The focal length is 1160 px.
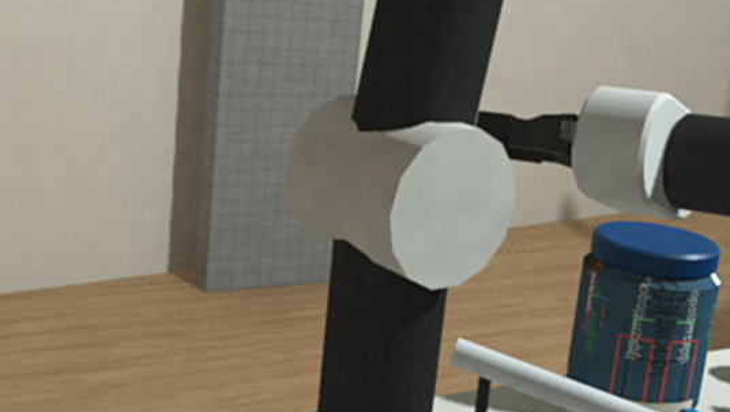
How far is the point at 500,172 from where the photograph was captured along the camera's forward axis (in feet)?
1.614

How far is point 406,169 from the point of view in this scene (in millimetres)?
459

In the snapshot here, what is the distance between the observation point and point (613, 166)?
534 mm

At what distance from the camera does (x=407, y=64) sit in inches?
18.77

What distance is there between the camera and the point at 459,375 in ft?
9.584

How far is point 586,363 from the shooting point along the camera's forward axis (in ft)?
2.254
